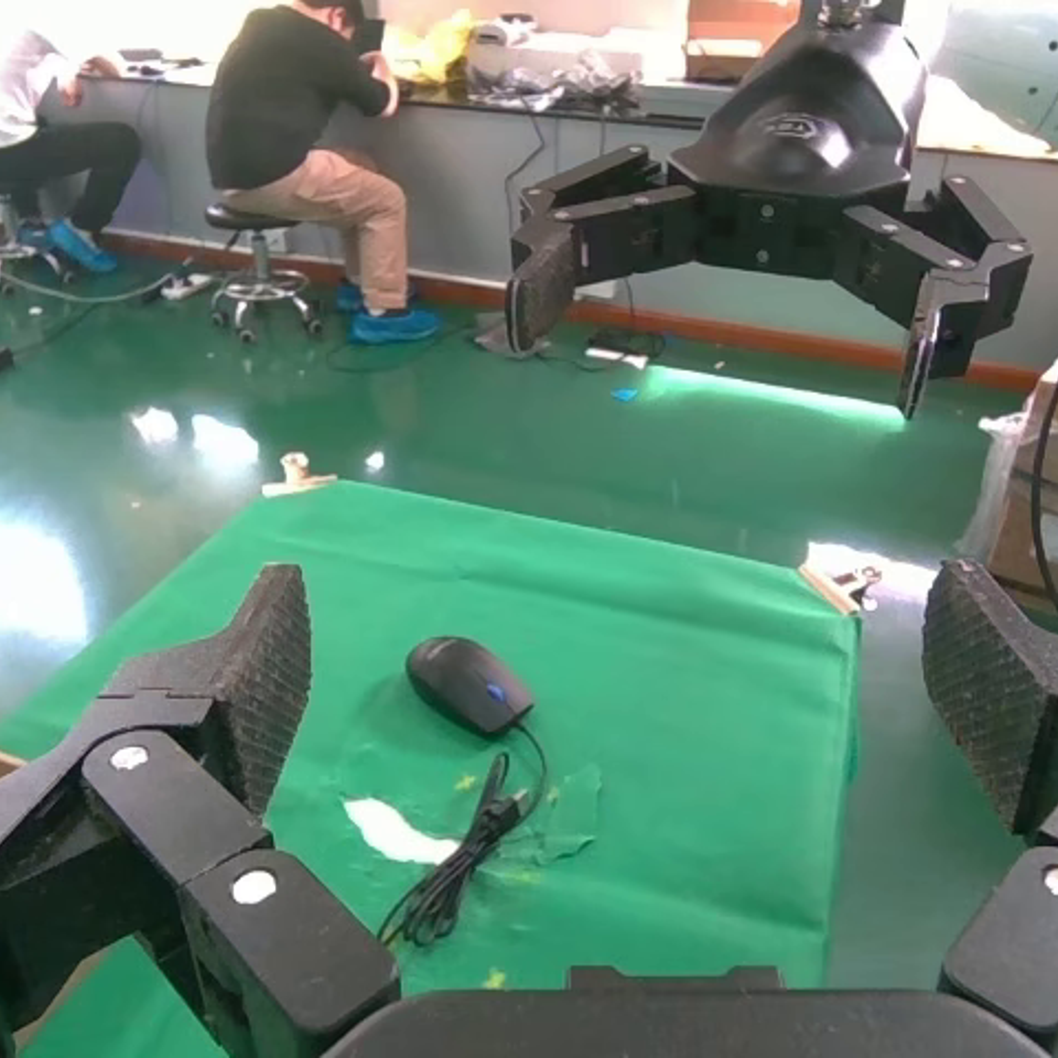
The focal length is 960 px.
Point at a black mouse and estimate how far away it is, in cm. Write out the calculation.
Position in the image: (463, 682)
Opposite edges: (423, 641), (507, 726)
Apparent span = sqrt((507 - 423)^2 + (726 - 641)^2) = 120 px
Physical span: about 8.6 cm
Depth = focal length * physical span / apparent span = 960 * 8.6 / 120 = 68.8 cm
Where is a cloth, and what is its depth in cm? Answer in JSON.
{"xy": [294, 71], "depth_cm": 301.7}
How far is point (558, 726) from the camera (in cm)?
71.0
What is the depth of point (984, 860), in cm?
162.2
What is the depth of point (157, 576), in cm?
222.4
